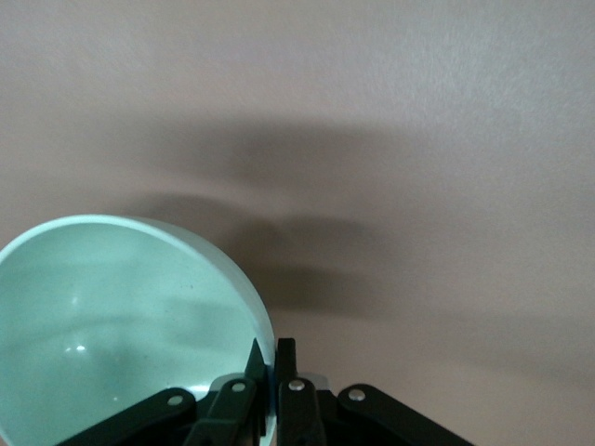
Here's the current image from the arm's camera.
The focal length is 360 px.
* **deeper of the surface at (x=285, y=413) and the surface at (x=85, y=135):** the surface at (x=85, y=135)
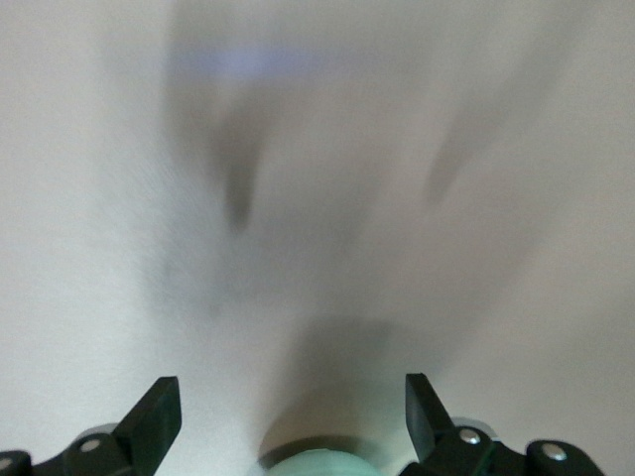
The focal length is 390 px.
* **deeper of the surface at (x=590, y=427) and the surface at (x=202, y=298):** the surface at (x=590, y=427)
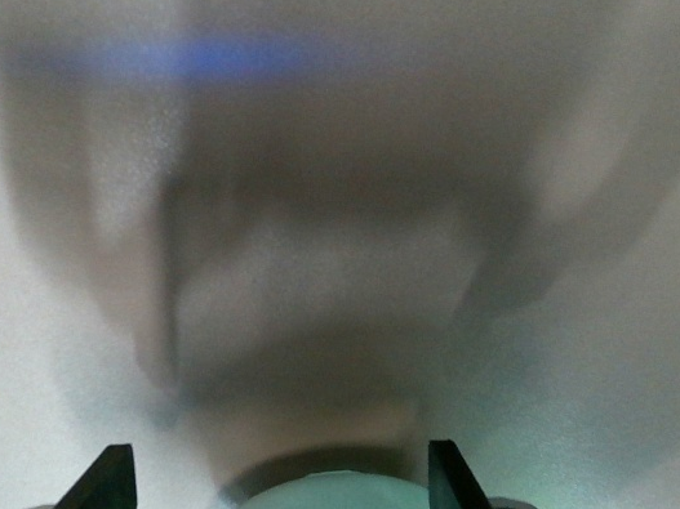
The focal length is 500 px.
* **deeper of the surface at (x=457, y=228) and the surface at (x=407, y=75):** the surface at (x=457, y=228)
